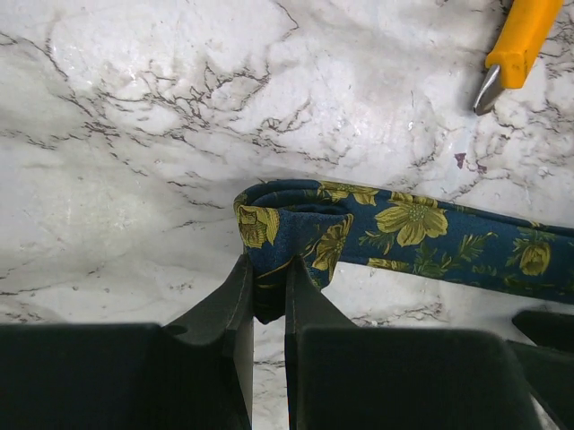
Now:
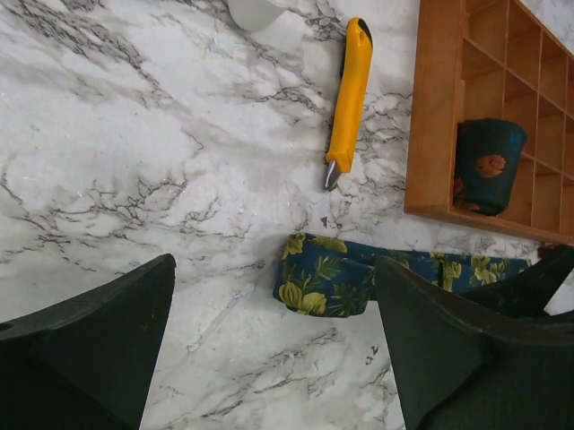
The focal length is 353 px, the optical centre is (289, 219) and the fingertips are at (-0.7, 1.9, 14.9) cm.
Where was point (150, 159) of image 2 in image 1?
[223, 38]
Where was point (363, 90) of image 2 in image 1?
out of view
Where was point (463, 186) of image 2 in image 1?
out of view
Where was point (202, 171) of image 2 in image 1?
[292, 62]
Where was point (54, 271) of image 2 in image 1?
[101, 168]
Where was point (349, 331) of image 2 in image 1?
[460, 313]
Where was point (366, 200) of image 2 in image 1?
[536, 137]
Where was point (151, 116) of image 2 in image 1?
out of view
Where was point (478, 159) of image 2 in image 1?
out of view
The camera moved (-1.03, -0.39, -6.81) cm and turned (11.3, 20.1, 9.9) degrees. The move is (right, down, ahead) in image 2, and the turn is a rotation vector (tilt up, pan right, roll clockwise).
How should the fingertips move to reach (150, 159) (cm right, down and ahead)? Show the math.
In image 1: (223, 38)
Lens distortion: small
Corrected for the turn = (223, 38) rotated by (-11.3, -20.1, -9.9) degrees = (63, 125)
Parallax in x = 63 - 150 = -87 px
Pixels from centre = 63 - 289 = -226 px
Depth = (focal length × move right - pixels from centre × move ahead) / parallax = (353 × (-1.03) - (-226) × (-6.81)) / (-87) = (-363.59 - 1539.06) / (-87) = -1902.65 / (-87) = 21.9 cm
Right of the camera = (x - centre x) × depth / focal length = (150 - 289) × 21.9 / 353 = -8.6 cm
Down from the camera = (y - centre y) × depth / focal length = (159 - 219) × 21.9 / 353 = -3.7 cm
From the fingertips = (right, down, depth) - fingertips = (-8.6, -3.7, 21.9) - (-0.7, 1.9, 14.9) = (-7.9, -5.6, 7.0) cm
Between the fingers? no
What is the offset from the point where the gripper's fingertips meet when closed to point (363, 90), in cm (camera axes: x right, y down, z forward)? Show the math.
In image 1: out of view, so can't triangulate
Depth by eye ≈ 29.6 cm
Right of the camera = (x - centre x) × depth / focal length = (363 - 289) × 29.6 / 353 = 6.2 cm
Down from the camera = (y - centre y) × depth / focal length = (90 - 219) × 29.6 / 353 = -10.8 cm
From the fingertips = (right, down, depth) - fingertips = (6.2, -10.8, 29.6) - (-0.7, 1.9, 14.9) = (6.9, -12.7, 14.7) cm
Between the fingers? no
